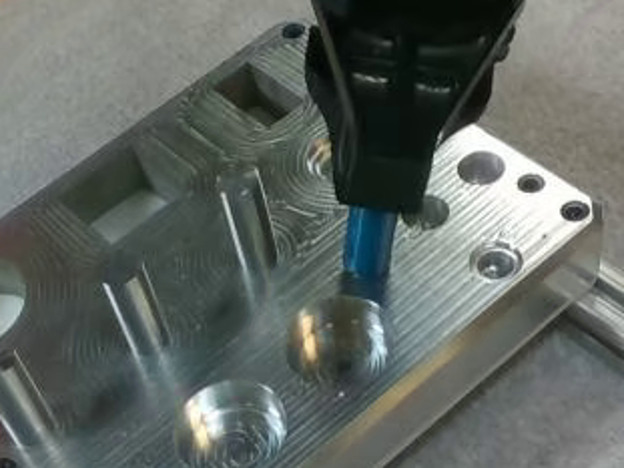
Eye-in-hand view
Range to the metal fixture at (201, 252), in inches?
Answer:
Close to 18.2 inches.
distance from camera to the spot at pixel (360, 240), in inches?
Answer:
17.0 inches from the camera.
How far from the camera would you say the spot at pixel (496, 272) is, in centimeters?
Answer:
Close to 44.0 centimeters.
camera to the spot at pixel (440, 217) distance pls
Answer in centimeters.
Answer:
About 46.0 centimeters.
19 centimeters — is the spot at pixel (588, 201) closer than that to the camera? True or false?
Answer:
false
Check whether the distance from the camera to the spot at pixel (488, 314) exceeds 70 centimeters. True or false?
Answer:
false
